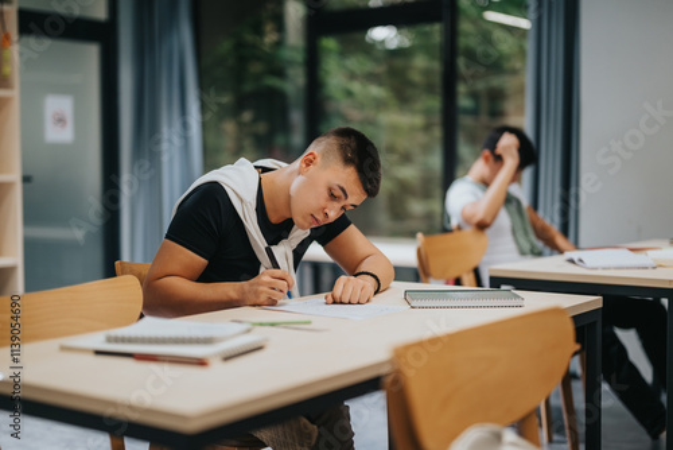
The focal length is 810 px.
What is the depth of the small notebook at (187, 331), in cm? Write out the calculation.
Edge pixels: (110, 330), (251, 329)
True span across the line of sight ≈ 23.6 cm
Span in the image = √((251 − 110)² + (330 − 329)²) = 141 px
Distance from the camera = focal length × true span ÷ span in the image = 810 × 23.6 ÷ 141 = 135.6 cm
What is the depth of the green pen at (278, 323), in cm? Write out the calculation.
Edge pixels: (248, 324), (311, 322)
True span across the line of sight ≈ 12.6 cm
Span in the image = √((311 − 248)² + (324 − 322)²) = 63 px
Distance from the camera = focal length × true span ÷ span in the image = 810 × 12.6 ÷ 63 = 162.0 cm
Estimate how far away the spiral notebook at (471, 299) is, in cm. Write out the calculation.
Edge pixels: (404, 298), (524, 298)
True span across the line of sight ≈ 28.1 cm
Span in the image = 524 − 404 = 120 px
Distance from the camera = focal length × true span ÷ span in the image = 810 × 28.1 ÷ 120 = 189.7 cm
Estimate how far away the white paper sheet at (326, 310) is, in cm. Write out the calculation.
Edge pixels: (262, 308), (407, 307)
True span across the line of sight ≈ 32.7 cm
Span in the image = √((407 − 262)² + (308 − 307)²) = 145 px
Distance from the camera = focal length × true span ÷ span in the image = 810 × 32.7 ÷ 145 = 182.7 cm
